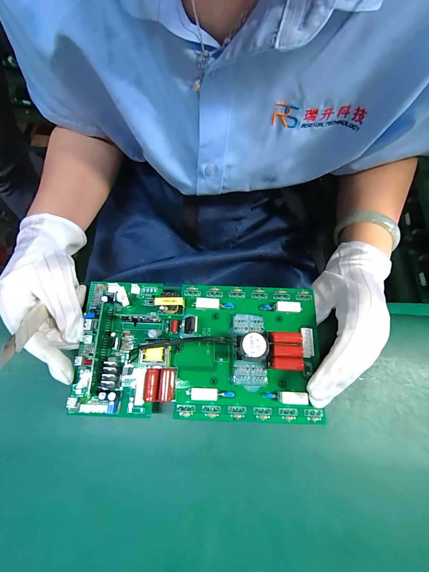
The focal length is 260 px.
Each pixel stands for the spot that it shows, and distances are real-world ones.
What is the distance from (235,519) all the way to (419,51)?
0.393m

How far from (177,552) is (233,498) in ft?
0.204

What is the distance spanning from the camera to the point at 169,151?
10.69 inches

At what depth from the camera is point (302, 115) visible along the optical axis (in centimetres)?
22.9

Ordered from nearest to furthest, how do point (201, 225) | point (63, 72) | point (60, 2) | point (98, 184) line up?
point (60, 2) → point (63, 72) → point (98, 184) → point (201, 225)

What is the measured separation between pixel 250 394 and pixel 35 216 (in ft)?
0.913

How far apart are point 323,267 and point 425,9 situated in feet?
1.052

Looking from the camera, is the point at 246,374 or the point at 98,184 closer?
the point at 246,374

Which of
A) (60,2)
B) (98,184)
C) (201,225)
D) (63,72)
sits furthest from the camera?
(201,225)

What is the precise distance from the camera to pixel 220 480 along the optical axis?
0.250 meters

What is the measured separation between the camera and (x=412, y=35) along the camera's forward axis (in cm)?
17.4

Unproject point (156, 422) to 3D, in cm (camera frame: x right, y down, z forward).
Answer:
(-5.9, 13.8, 26.3)

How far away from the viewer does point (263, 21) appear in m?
0.159

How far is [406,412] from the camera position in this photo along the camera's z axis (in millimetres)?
269

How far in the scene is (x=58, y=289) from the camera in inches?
9.27

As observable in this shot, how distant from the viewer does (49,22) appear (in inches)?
7.31

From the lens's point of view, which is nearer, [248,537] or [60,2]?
[60,2]

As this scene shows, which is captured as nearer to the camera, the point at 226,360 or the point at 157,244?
the point at 226,360

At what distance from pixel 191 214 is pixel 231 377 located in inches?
9.49

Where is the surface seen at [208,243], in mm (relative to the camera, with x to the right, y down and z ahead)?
(-11, -71, 425)

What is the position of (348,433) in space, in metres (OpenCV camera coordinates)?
(0.130, 0.144, 0.260)

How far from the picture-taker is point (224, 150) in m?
0.259

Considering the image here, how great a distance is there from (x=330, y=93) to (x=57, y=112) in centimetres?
29.2
